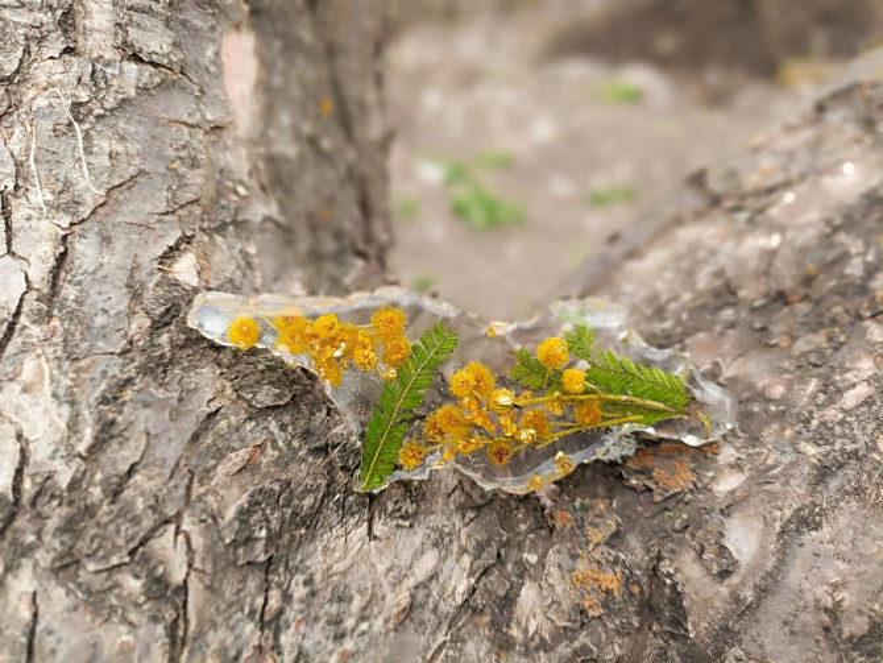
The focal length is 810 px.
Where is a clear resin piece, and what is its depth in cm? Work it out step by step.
Location: (496, 359)
Edges: (191, 315), (733, 422)
Size in pixels = √((733 - 191)² + (422 - 315)²) = 552 px
True size ≈ 11.1 cm
Depth = focal length · true size / size in pixels = 810 · 11.1 / 552 = 16.3 cm
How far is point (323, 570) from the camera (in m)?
0.14
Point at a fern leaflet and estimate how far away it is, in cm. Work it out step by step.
Location: (401, 406)
Edges: (359, 489), (442, 324)
Size in pixels = √((442 - 359)² + (489 - 324)²) = 185 px
True size ≈ 3.4 cm
Depth = focal length · true size / size in pixels = 810 · 3.4 / 185 = 14.9 cm
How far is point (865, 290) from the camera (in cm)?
18.4
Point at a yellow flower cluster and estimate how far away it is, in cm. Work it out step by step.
Location: (334, 340)
Edges: (227, 332), (410, 347)
Size in pixels = √((410 - 227)² + (347 - 332)²) = 184 px
True size ≈ 3.4 cm
Depth = focal length · true size / size in pixels = 810 · 3.4 / 184 = 15.0 cm
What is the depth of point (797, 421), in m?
0.17
